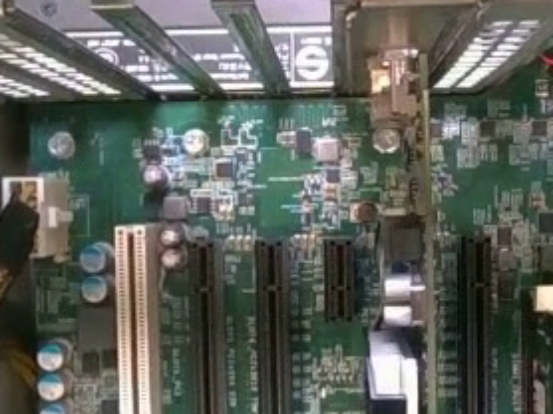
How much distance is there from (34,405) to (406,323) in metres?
0.13

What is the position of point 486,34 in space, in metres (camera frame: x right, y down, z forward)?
(0.041, -0.034, 0.153)

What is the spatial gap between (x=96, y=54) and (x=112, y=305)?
8.9 cm

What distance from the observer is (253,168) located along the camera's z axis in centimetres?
24.0

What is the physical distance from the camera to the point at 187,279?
23.8 centimetres

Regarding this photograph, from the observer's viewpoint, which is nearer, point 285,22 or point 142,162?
point 285,22

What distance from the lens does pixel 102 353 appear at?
243 mm

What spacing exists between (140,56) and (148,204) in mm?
69

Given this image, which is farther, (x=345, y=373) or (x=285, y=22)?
(x=345, y=373)

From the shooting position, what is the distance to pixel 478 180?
234mm

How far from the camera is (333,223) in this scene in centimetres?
23.8

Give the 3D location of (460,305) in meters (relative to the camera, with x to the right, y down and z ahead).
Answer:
(0.055, 0.030, 0.233)

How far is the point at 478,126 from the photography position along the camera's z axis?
234 mm

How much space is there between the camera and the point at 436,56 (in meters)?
0.18

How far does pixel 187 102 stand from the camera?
0.791ft

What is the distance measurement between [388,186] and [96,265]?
91 millimetres

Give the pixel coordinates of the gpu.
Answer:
(396, 351)
